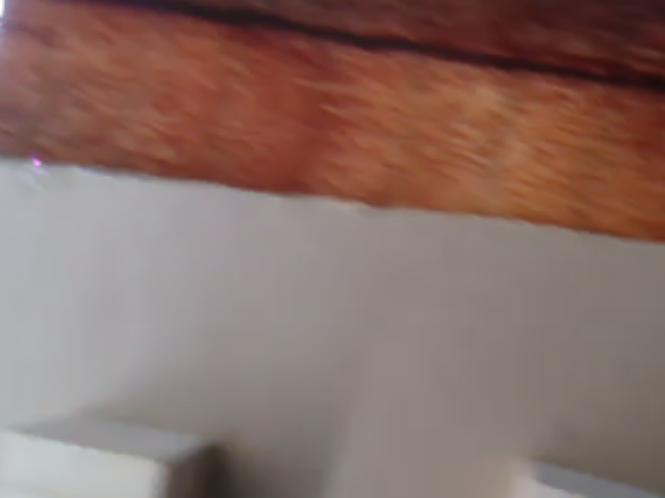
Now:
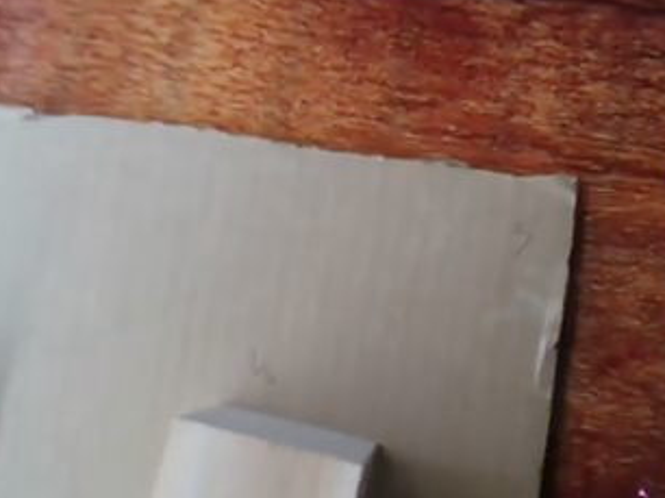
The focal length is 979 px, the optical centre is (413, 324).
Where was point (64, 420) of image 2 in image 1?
[395, 472]
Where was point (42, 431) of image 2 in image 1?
[377, 481]
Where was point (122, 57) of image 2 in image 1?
[443, 158]
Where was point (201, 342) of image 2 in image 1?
[513, 407]
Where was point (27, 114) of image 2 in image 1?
[361, 208]
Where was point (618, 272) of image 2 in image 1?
out of view
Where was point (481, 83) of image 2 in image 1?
out of view
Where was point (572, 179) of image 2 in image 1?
out of view
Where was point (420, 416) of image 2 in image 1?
out of view
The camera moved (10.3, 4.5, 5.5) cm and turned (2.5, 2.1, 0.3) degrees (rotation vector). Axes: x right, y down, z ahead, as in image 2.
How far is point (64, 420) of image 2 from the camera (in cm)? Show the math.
Same point in image 1: (395, 472)
Lens distortion: small
With the camera's turn undone = (395, 472) rotated by (-2.5, -2.1, -0.3) degrees = (360, 516)
Parallax in x = 360 − 64 = 296 px
Pixels from centre = 360 − 413 = -53 px
Depth = (focal length × move right − pixels from centre × move ahead) ÷ parallax = (979 × 10.3 − (-53) × 5.5) ÷ 296 = (10083.7 − (-291.5)) ÷ 296 = 10375.2 ÷ 296 = 35.1 cm
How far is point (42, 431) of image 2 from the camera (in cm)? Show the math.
Same point in image 1: (377, 481)
Lens distortion: small
With the camera's turn undone = (377, 481) rotated by (-2.5, -2.1, -0.3) degrees = (342, 526)
Parallax in x = 342 − 42 = 300 px
Pixels from centre = 342 − 413 = -71 px
Depth = (focal length × move right − pixels from centre × move ahead) ÷ parallax = (979 × 10.3 − (-71) × 5.5) ÷ 300 = (10083.7 − (-390.5)) ÷ 300 = 10474.2 ÷ 300 = 34.9 cm
